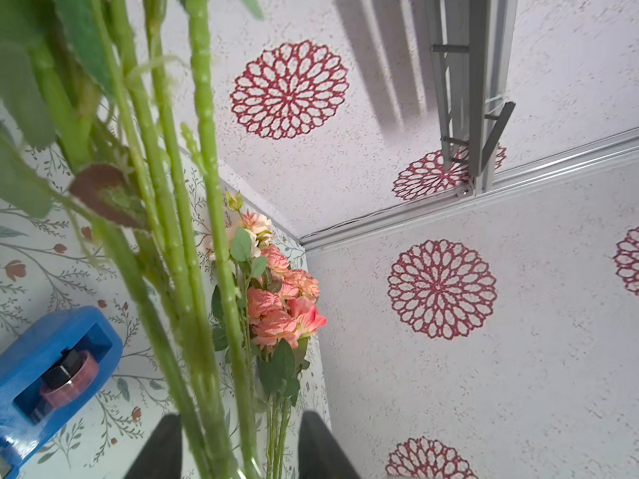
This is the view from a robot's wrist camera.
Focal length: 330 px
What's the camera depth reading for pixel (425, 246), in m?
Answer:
~0.826 m.
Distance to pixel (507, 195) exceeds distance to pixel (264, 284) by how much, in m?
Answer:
~0.283 m.
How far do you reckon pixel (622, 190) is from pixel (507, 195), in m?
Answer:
~0.168 m.
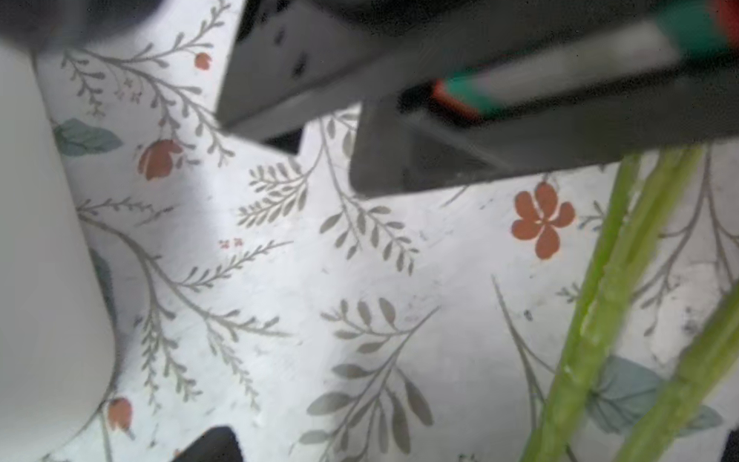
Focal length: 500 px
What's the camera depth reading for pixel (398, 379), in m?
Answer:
~0.134 m.
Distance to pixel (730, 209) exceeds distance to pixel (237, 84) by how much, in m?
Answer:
~0.035 m.
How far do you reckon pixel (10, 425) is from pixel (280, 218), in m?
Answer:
~0.068 m.
